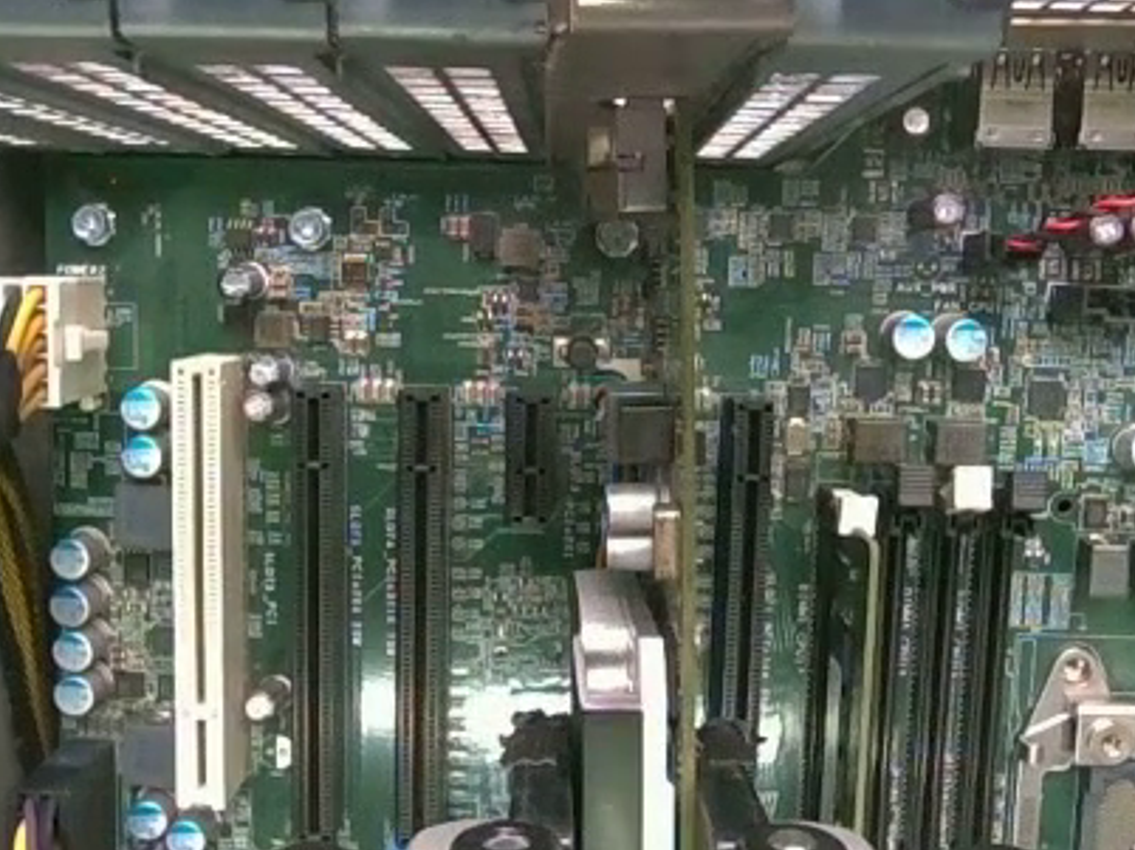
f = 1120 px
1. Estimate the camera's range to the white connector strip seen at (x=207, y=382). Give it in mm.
202 mm
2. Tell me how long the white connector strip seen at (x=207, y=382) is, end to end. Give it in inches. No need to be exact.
3 in
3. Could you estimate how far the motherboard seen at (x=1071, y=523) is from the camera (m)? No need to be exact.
0.22 m
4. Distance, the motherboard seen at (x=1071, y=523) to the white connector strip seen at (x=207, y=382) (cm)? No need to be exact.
17 cm
